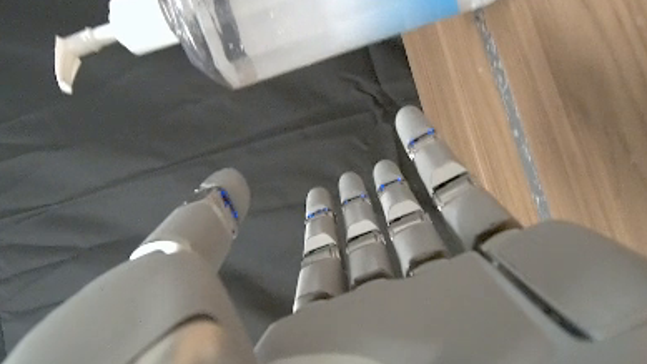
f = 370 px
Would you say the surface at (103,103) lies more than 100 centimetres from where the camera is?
No
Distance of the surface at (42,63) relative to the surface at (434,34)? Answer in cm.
69.8 centimetres
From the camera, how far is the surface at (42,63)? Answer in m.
0.692 metres
